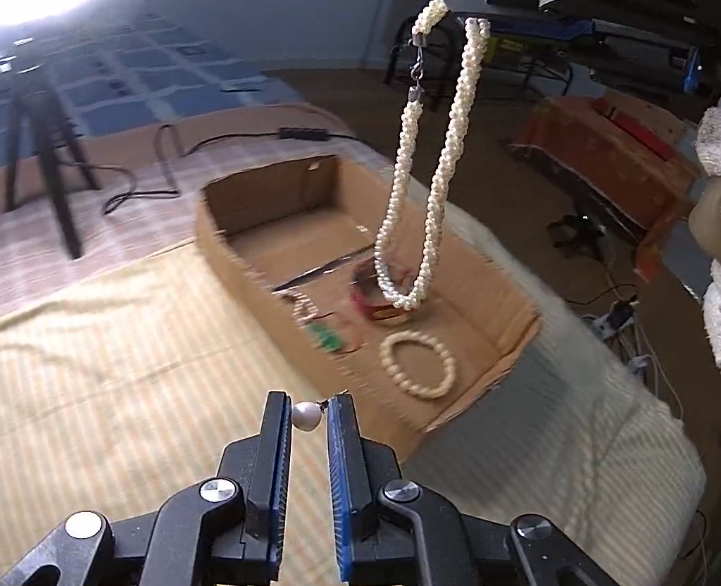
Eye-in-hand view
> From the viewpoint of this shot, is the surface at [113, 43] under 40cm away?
no
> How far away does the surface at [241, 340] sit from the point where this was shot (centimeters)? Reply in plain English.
The camera is 31.3cm from the surface at [241, 340].
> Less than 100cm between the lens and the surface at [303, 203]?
yes
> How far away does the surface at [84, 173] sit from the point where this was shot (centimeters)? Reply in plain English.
It's roughly 38.3cm from the lens.
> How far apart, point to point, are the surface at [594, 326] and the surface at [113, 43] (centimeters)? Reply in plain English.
It's about 139.8cm.
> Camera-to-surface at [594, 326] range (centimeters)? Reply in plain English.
96.7cm, roughly.
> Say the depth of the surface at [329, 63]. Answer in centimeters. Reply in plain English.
It's 194.1cm away.
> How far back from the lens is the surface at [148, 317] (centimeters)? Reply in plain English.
30.3cm, roughly.
